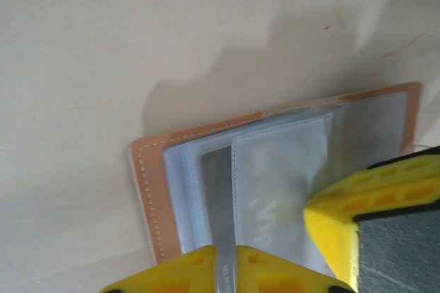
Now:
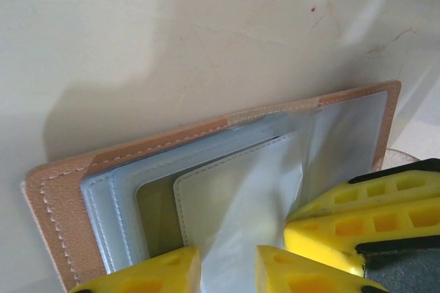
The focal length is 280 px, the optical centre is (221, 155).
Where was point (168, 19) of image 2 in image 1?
[219, 42]
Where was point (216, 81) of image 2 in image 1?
[253, 83]
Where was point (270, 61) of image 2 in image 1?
[293, 67]
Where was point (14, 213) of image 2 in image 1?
[122, 169]
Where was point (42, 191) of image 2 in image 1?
[139, 155]
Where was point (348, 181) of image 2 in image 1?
[370, 167]
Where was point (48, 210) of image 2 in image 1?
[143, 168]
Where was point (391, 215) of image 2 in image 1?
[398, 185]
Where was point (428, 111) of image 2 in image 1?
out of view
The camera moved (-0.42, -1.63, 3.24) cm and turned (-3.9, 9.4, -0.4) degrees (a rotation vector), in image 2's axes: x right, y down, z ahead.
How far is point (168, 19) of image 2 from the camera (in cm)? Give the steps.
Match in image 1: (219, 42)
Lens distortion: small
With the camera's turn undone = (219, 42) rotated by (3.9, -9.4, 0.4) degrees = (173, 17)
Shift in x = 173 - 168 = 5 px, too small to triangulate
Estimated depth ≈ 7.2 cm
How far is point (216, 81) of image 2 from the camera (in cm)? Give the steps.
Match in image 1: (253, 83)
Lens distortion: small
With the camera's turn undone = (253, 83) rotated by (3.9, -9.4, 0.4) degrees = (208, 63)
Shift in y = 63 - 81 = -18 px
Pixels from centre = 63 - 155 = -92 px
Depth = (focal length * move down - pixels from centre * move ahead) / shift = (280 * (-1.63) - (-92) * 3.24) / (-18) = (-456.4 - (-298.08)) / (-18) = -158.32 / (-18) = 8.8 cm
